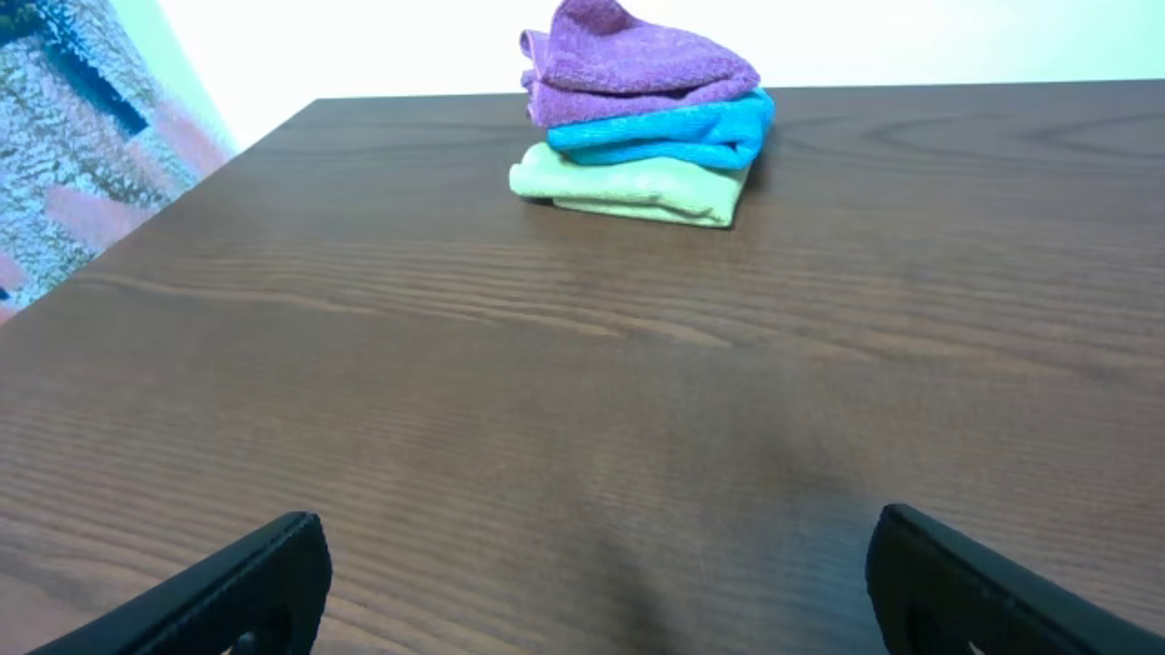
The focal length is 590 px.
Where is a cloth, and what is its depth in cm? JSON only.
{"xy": [658, 190], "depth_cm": 38.4}
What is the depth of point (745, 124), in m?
0.38
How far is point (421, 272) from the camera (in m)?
0.40
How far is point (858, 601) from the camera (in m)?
0.22
